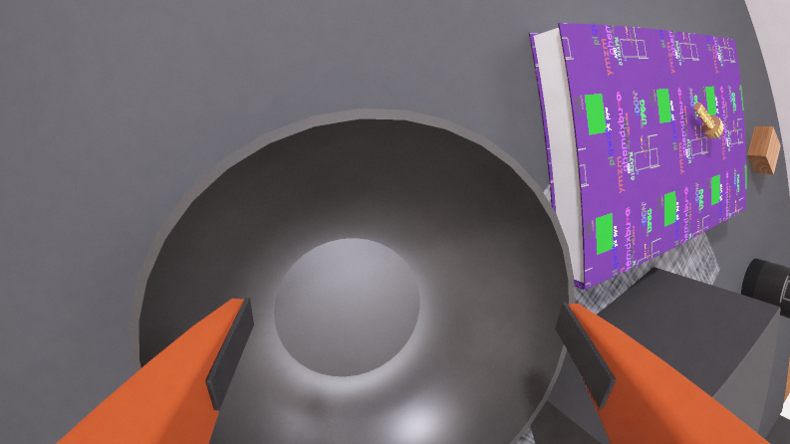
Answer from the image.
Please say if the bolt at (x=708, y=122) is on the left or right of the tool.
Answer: Right.
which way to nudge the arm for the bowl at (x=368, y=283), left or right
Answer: Left.
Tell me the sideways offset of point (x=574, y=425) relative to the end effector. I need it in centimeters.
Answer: Right 8 cm.
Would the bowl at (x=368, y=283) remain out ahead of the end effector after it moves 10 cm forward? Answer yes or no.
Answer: No.
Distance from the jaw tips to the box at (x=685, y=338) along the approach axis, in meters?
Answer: 0.04 m.
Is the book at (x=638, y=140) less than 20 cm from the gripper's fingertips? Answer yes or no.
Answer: Yes.
